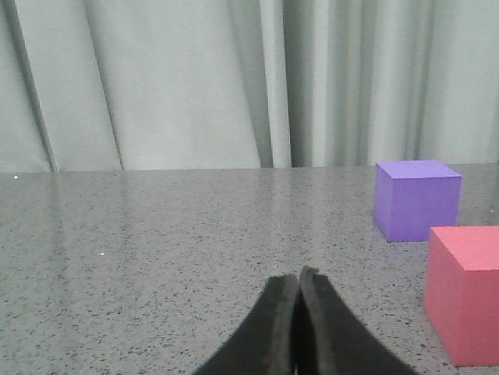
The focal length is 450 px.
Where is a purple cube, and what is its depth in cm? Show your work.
Location: (418, 192)
Edge pixels: (374, 200), (458, 200)
Size in pixels = 458 - 374 = 84 px
Real size ~ 7.9 cm
Distance from the camera = focal length * real size / size in pixels = 450 * 7.9 / 84 = 42.3 cm
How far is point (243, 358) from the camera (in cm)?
7.6
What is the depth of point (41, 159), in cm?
64.3
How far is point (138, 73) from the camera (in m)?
0.610
